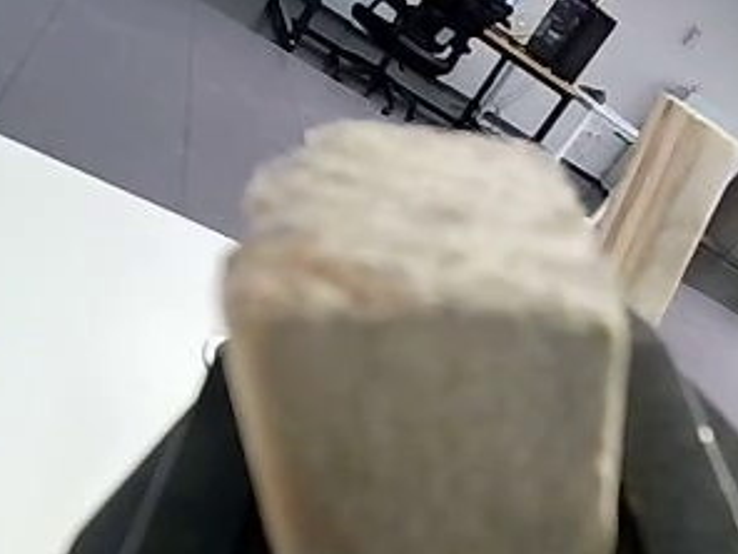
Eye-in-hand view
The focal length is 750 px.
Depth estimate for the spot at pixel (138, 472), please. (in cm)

6.5 centimeters.

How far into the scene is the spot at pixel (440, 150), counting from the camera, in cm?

7.0 centimeters.

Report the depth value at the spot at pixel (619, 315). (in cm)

5.4 centimeters.

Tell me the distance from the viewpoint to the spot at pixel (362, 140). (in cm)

7.1 centimeters.

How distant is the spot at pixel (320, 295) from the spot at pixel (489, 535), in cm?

2.3 centimeters.

